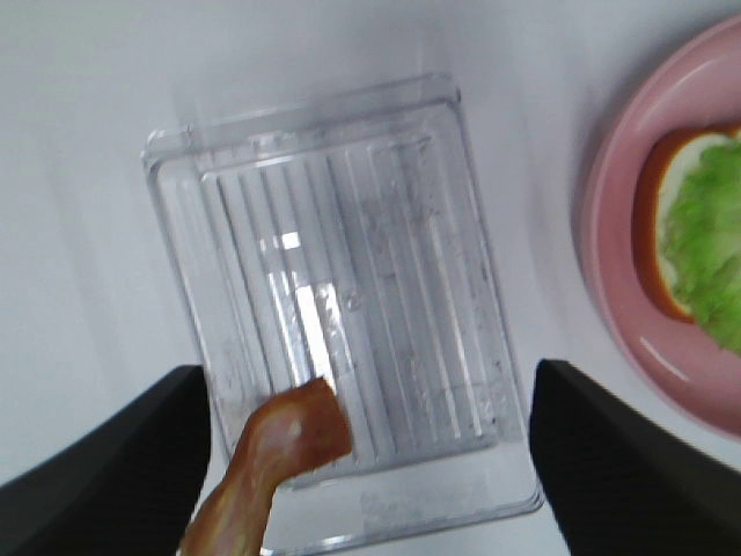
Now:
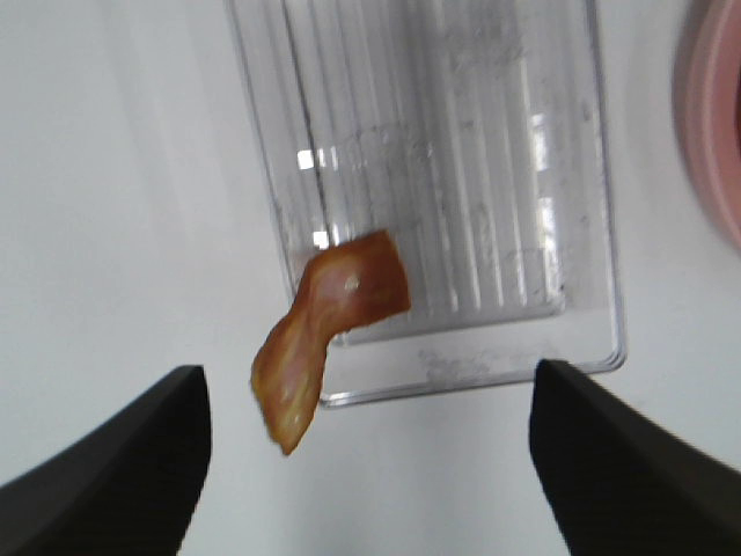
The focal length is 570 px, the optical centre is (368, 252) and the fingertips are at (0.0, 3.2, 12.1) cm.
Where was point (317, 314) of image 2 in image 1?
[260, 466]
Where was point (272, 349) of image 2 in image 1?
[203, 521]
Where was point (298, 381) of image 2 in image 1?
[233, 545]
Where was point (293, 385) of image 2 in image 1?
[225, 553]
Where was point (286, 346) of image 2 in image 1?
[218, 516]
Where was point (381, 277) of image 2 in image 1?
[322, 422]
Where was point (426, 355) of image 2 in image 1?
[367, 499]
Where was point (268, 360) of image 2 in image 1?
[197, 534]
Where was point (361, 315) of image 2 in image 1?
[305, 461]
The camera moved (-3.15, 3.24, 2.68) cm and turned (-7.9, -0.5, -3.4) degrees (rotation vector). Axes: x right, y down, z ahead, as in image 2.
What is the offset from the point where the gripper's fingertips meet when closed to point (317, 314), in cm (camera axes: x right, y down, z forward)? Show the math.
In image 1: (260, 466)
Lens distortion: small
Without the rotation = (260, 466) rotated by (7.9, 0.5, 3.4) degrees = (260, 374)
Disparity in y = 374 - 314 = 60 px
Pixels from centre = 374 - 252 = 122 px
Depth = (focal length * move down - pixels from centre * move ahead) / disparity = (570 * 3.24 - 122 * 2.68) / 60 = (1846.8 - 326.96) / 60 = 1519.84 / 60 = 25.3 cm
Right of the camera = (x - centre x) * depth / focal length = (317 - 368) * 25.3 / 570 = -2.3 cm
Down from the camera = (y - centre y) * depth / focal length = (314 - 252) * 25.3 / 570 = 2.8 cm
From the fingertips = (right, down, depth) - fingertips = (-2.3, 2.8, 25.3) - (0.0, 3.2, 12.1) = (-2.3, -0.4, 13.2) cm
Between the fingers? no
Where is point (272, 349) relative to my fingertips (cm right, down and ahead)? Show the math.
In image 1: (203, 521)
Lens distortion: small
Without the rotation = (203, 521) rotated by (7.9, 0.5, 3.4) degrees = (204, 420)
Disparity in y = 420 - 349 = 71 px
Pixels from centre = 420 - 252 = 168 px
Depth = (focal length * move down - pixels from centre * move ahead) / disparity = (570 * 3.24 - 168 * 2.68) / 71 = (1846.8 - 450.24) / 71 = 1396.56 / 71 = 19.7 cm
Right of the camera = (x - centre x) * depth / focal length = (272 - 368) * 19.7 / 570 = -3.3 cm
Down from the camera = (y - centre y) * depth / focal length = (349 - 252) * 19.7 / 570 = 3.4 cm
From the fingertips = (right, down, depth) - fingertips = (-3.3, 3.4, 19.7) - (0.0, 3.2, 12.1) = (-3.3, 0.2, 7.6) cm
Between the fingers? no
